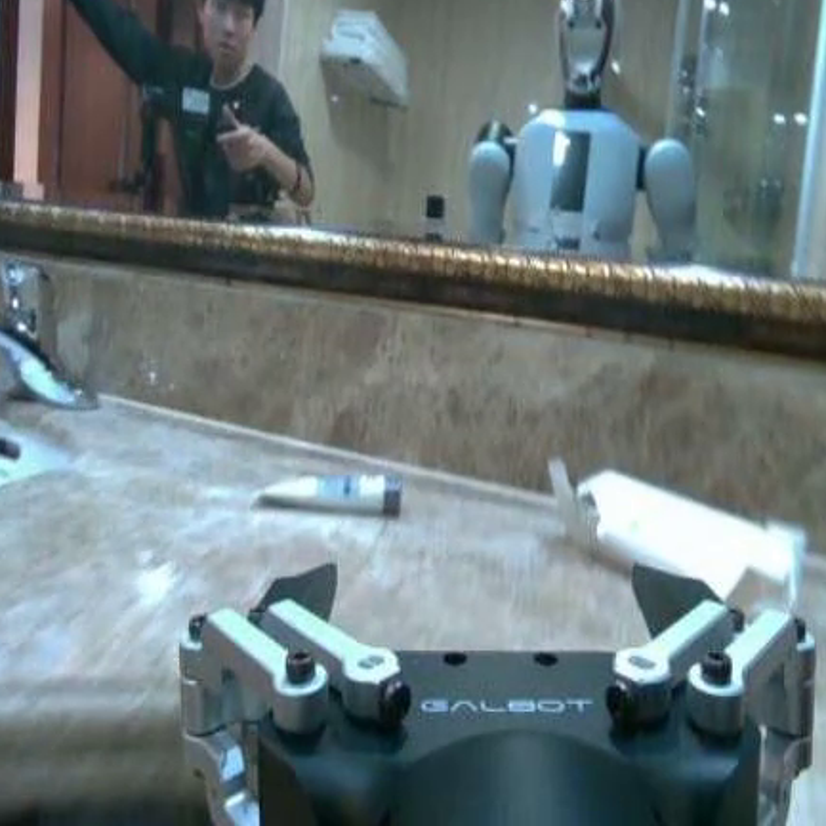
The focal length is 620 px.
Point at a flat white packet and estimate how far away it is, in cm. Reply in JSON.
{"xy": [676, 533], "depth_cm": 43.8}
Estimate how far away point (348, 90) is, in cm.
284.5
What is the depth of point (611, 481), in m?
0.500
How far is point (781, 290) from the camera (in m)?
0.527
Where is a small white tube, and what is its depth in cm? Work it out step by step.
Position in the image: (330, 495)
Endpoints: (258, 495), (401, 495)
Apparent size = 401 - 258 = 143 px
Real size ≈ 11.4 cm
Distance from the camera = focal length * real size / apparent size = 620 * 11.4 / 143 = 49.4 cm
